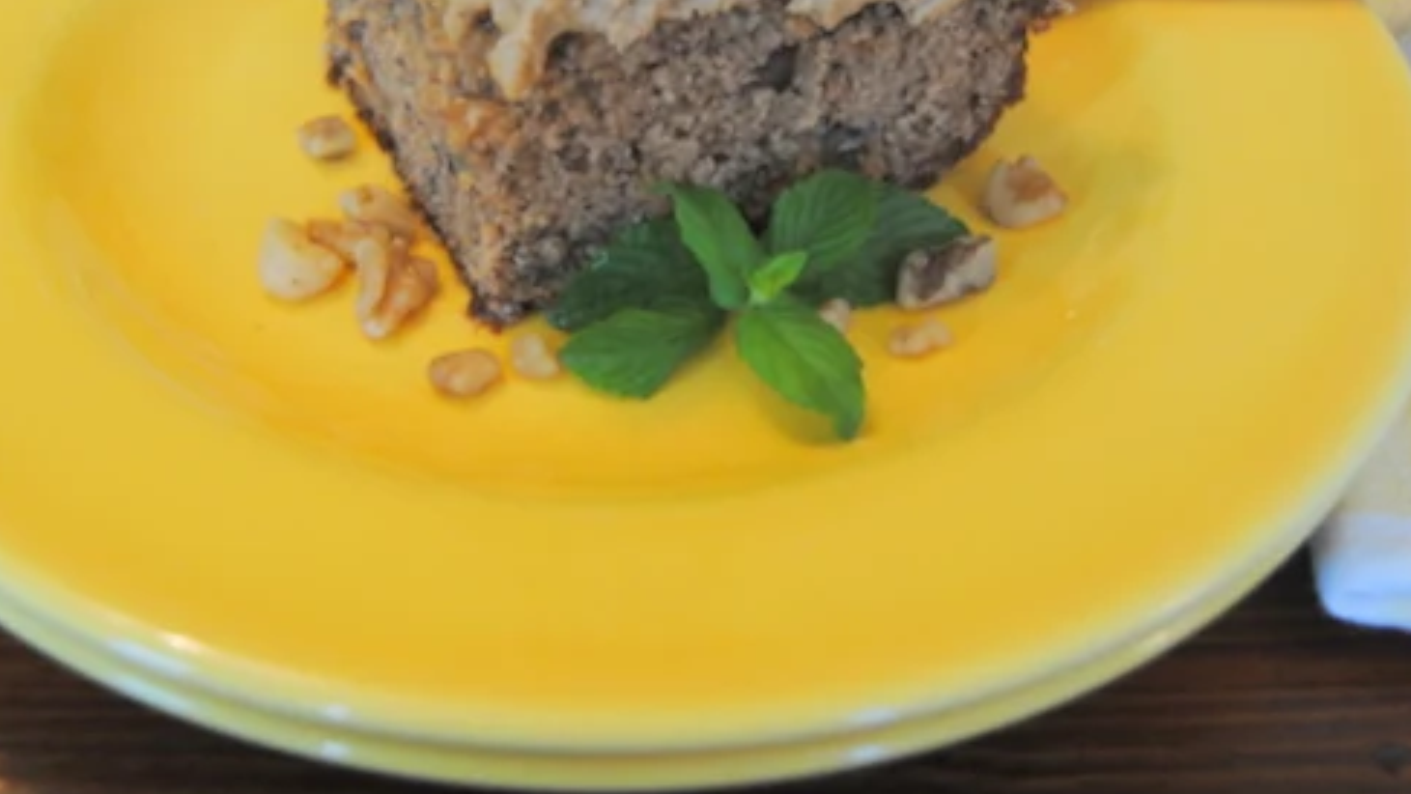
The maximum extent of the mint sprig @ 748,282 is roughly 0.053 m.
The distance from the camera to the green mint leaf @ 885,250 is 0.352 m.
